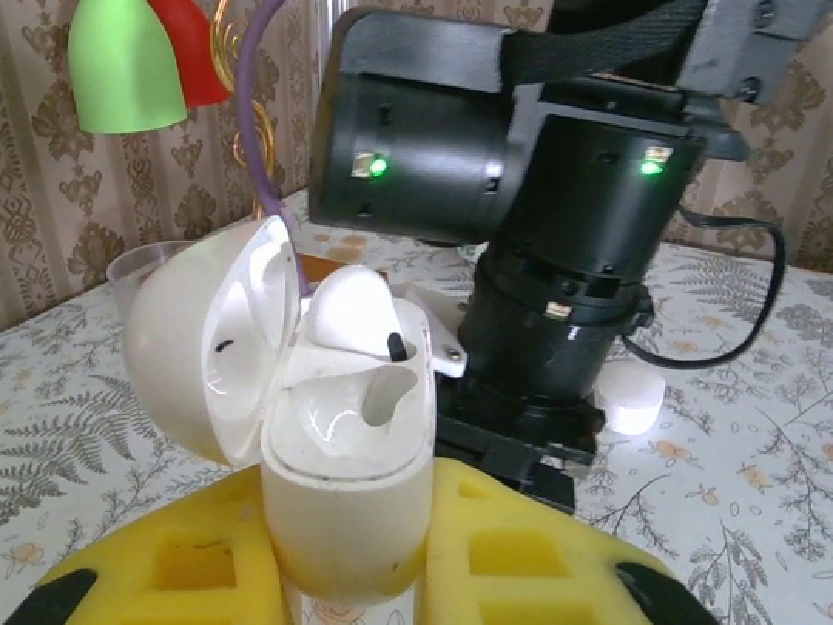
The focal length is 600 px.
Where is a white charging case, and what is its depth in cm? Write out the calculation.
Position in the image: (232, 377)
Edge pixels: (188, 249), (426, 527)
Size in the image = sqrt((426 - 188)**2 + (527 - 249)**2) = 366 px
True size ~ 4.4 cm
Distance = focal length * true size / size in the image = 600 * 4.4 / 366 = 7.2 cm
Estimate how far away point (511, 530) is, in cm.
6.8
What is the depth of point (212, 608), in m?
0.06
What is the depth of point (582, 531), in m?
0.07
